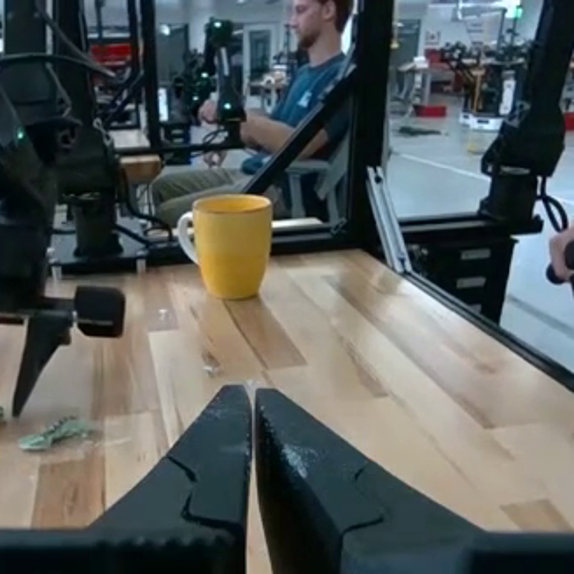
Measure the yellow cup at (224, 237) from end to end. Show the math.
Physical span ≈ 11.7 cm
Edge pixels: (224, 193), (224, 298)
Span in the image = 298 - 193 = 105 px
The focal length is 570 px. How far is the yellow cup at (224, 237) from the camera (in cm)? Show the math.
Depth = focal length * physical span / span in the image = 570 * 11.7 / 105 = 63.5 cm
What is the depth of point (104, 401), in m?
0.452
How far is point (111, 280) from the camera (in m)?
0.704
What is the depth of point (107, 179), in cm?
69.1
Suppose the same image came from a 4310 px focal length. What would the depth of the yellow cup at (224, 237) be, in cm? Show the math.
Depth = focal length * physical span / span in the image = 4310 * 11.7 / 105 = 480.3 cm
